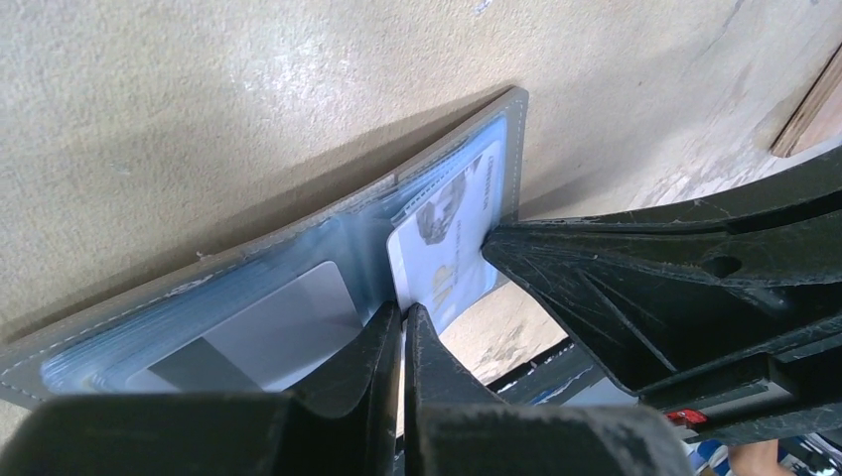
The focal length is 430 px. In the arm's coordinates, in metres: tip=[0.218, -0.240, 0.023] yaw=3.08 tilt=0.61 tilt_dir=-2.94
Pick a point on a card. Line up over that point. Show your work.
Card: pixel (443, 273)
Spot straight below the gripper: (378, 280)
Offset right in the image ≈ 0.020 m
Offset up in the image ≈ 0.005 m
Image right, in the arm's axes = (cos(yaw), sin(yaw)) = (cos(3.08), sin(3.08)) = (-0.998, 0.062)
Image up, in the arm's axes = (-sin(yaw), cos(yaw)) = (-0.062, -0.998)
Move = offset right × image right + offset up × image up = 0.020 × (-0.998, 0.062) + 0.005 × (-0.062, -0.998) = (-0.020, -0.004) m
New position = tip + move = (0.218, -0.240) + (-0.020, -0.004) = (0.198, -0.244) m
Distance to move = √((-0.020)² + (-0.004)²) = 0.02040 m
Already lined up (within 0.02 m)? 0.02040 ≥ 0.02, so no
